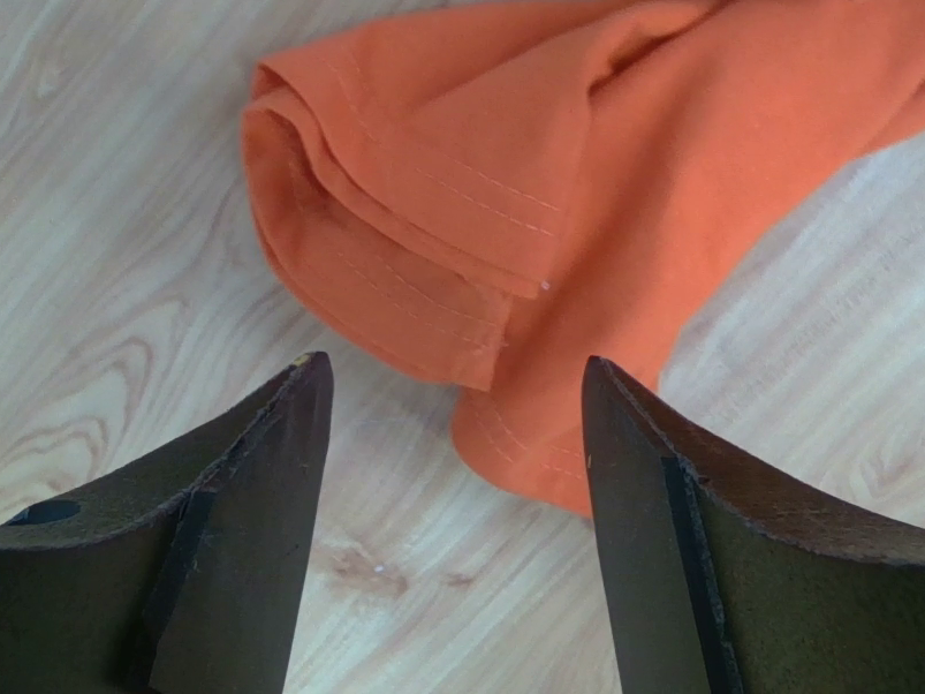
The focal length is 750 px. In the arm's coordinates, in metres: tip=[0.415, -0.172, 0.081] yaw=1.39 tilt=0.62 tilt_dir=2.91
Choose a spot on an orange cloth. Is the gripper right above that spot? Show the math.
Orange cloth: at (529, 161)
Spot straight below the gripper: (453, 314)
Offset right in the picture ≈ 0.018 m
Offset up in the picture ≈ 0.039 m
Picture right, in the arm's axes = (cos(yaw), sin(yaw)) = (cos(1.39), sin(1.39)) = (0.180, 0.984)
Picture up, in the arm's axes = (-sin(yaw), cos(yaw)) = (-0.984, 0.180)
Move = offset right · picture right + offset up · picture up = 0.018 · (0.180, 0.984) + 0.039 · (-0.984, 0.180) = (-0.035, 0.025) m
New position = tip + move = (0.415, -0.172) + (-0.035, 0.025) = (0.380, -0.147) m
Length of the move = √((-0.035)² + 0.025²) = 0.043 m
Lined up (within 0.02 m)? 0.043 ≥ 0.02, so no
